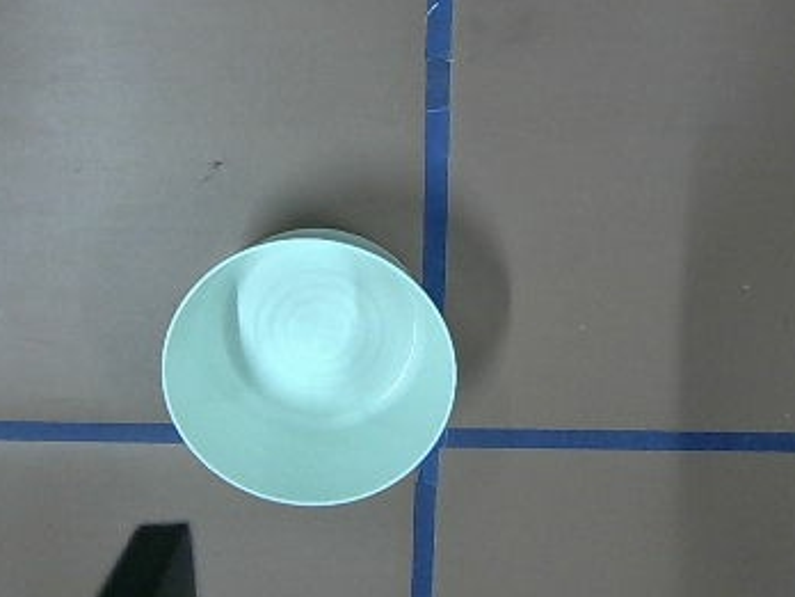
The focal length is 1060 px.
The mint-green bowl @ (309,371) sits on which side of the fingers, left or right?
left
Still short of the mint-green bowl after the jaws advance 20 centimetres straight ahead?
yes
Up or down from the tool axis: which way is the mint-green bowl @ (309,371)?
down
